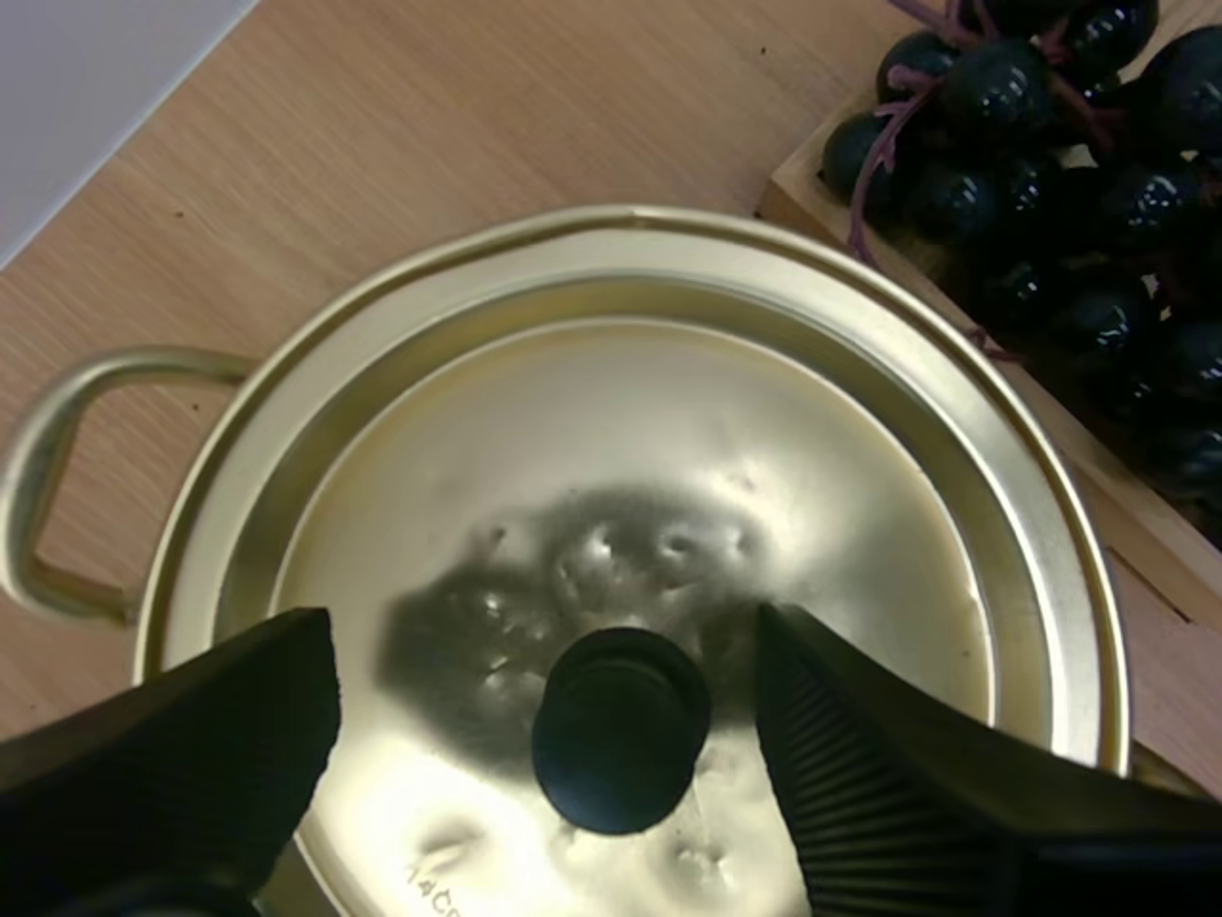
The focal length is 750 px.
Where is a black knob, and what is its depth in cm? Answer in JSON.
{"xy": [621, 730], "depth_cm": 10.2}
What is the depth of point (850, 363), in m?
0.13
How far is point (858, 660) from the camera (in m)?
0.09
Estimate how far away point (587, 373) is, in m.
0.13
